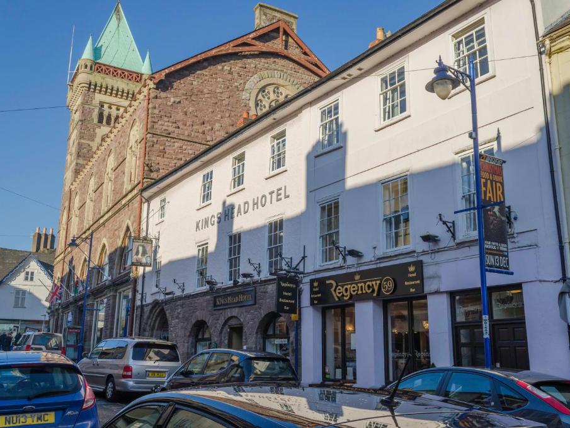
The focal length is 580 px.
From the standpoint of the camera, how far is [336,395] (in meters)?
3.48

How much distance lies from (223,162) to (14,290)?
5794 centimetres

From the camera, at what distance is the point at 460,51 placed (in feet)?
46.7

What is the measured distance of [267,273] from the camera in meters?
19.5

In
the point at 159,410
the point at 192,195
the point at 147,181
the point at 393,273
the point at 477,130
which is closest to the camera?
the point at 159,410

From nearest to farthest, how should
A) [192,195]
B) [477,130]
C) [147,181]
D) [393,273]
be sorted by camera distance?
[477,130] → [393,273] → [192,195] → [147,181]

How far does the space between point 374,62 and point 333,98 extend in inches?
83.8

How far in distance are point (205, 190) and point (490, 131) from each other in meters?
14.5

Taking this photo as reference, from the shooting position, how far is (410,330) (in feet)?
47.5

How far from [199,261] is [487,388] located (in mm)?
17906

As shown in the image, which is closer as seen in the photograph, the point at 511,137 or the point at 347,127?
the point at 511,137

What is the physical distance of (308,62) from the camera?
120 feet

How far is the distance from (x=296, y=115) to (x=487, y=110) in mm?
7998

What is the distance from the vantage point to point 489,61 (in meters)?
13.2

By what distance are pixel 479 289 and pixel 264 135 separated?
1110cm

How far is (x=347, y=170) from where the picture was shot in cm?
1675

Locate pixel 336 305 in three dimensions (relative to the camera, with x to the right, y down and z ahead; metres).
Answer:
(1.47, 2.64, 16.82)

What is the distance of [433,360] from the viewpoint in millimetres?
13174

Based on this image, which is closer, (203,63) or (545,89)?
(545,89)

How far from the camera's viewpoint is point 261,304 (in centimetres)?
1930

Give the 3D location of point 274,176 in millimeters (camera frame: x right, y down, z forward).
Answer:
(-346, -1304, 20137)

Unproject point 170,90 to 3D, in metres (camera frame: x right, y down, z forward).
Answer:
(-6.33, -6.82, 32.36)

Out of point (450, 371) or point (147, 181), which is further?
point (147, 181)
